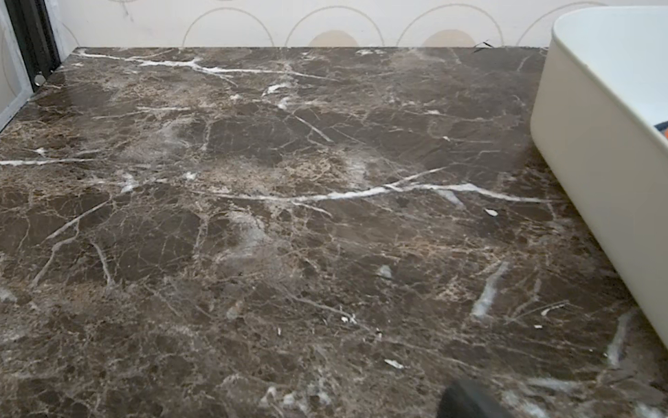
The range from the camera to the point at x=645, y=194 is 24.7 cm.
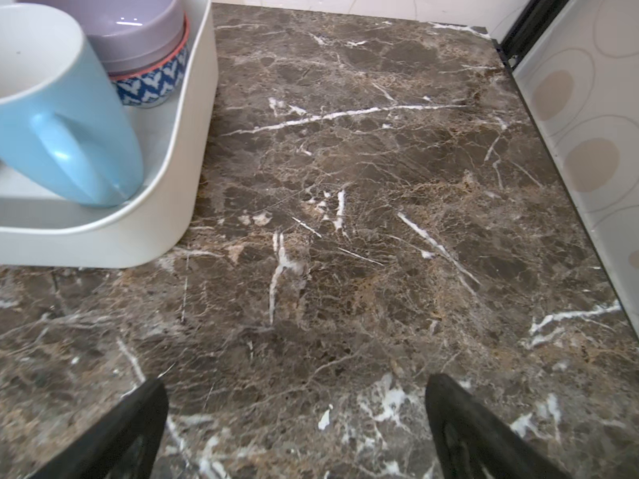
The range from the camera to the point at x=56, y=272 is 18.6 cm.
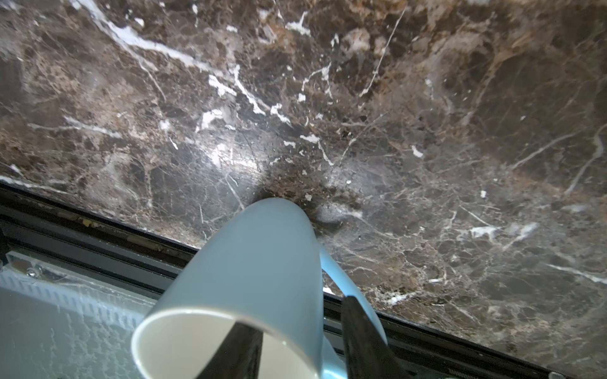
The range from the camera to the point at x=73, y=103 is 16.1 cm.
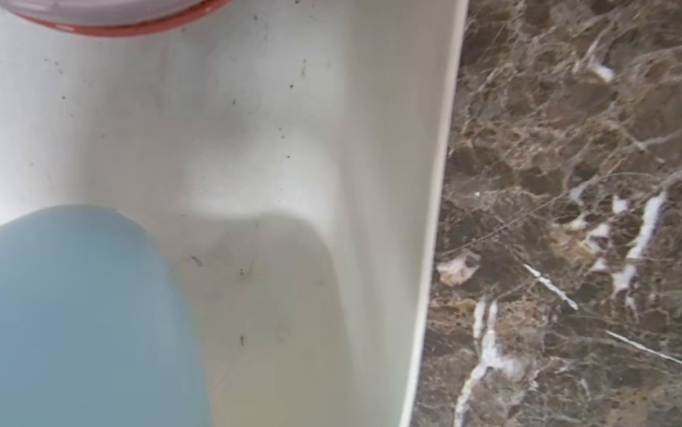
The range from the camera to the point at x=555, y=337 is 23.3 cm.
